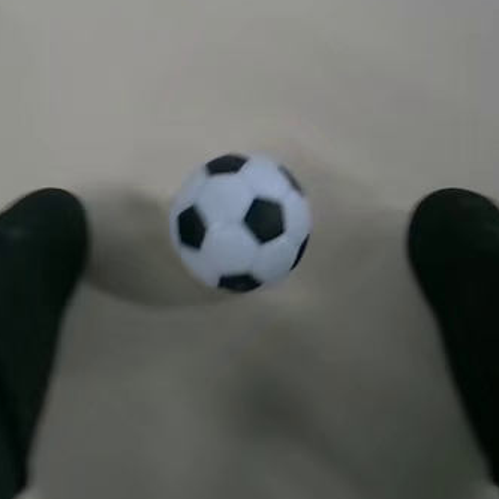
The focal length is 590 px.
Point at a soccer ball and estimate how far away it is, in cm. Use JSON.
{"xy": [240, 224], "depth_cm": 8.7}
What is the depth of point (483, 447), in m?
0.073
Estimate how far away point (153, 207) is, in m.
0.109
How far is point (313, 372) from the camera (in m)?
0.091
